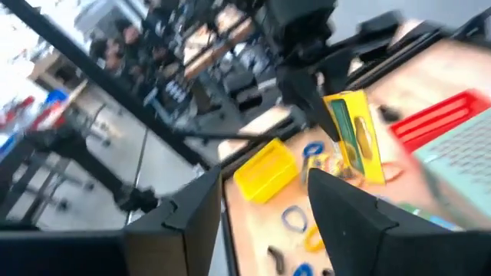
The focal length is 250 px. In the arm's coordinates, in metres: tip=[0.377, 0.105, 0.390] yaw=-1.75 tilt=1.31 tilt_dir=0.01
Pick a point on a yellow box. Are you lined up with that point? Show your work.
Yellow box: pixel (347, 103)
Spot straight below the gripper: below the picture
Offset right in the picture ~ 0.046 m
Offset up in the picture ~ 0.101 m
Picture right, in the arm's axes = (cos(yaw), sin(yaw)) = (cos(-1.75), sin(-1.75)) = (-0.178, -0.984)
Picture up, in the arm's axes = (-sin(yaw), cos(yaw)) = (0.984, -0.178)
Move = offset right * picture right + offset up * picture up = 0.046 * (-0.178, -0.984) + 0.101 * (0.984, -0.178) = (0.091, -0.063) m
Target = tip + move = (0.377, 0.105) + (0.091, -0.063) = (0.468, 0.042) m
Length of the move = sqrt(0.091**2 + (-0.063)**2) = 0.111 m
Lined up (within 0.02 m)? 0.111 >= 0.02, so no
